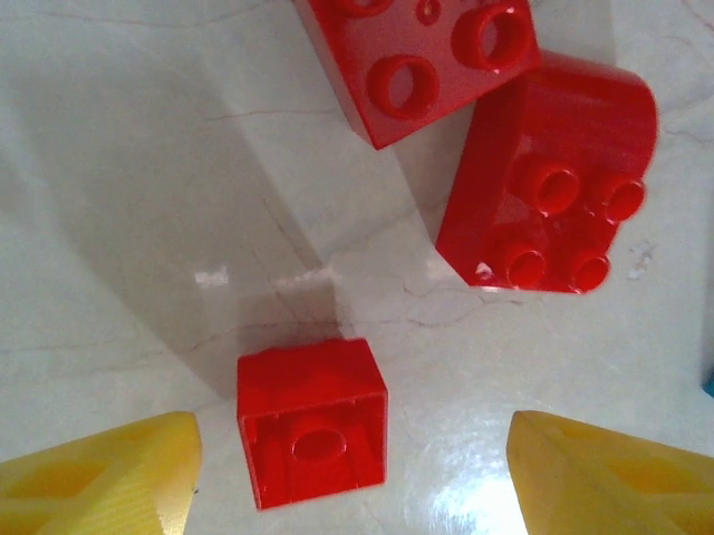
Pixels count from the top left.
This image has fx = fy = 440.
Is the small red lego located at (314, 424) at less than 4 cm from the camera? no
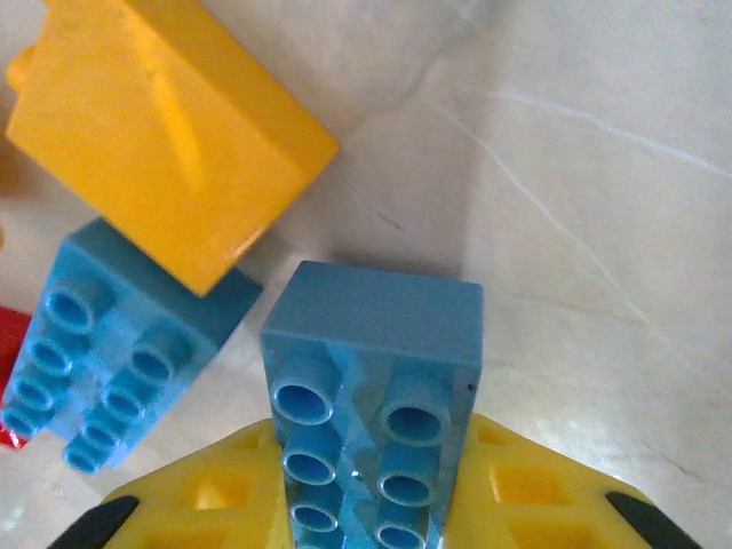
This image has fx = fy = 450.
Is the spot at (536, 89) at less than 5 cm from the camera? no
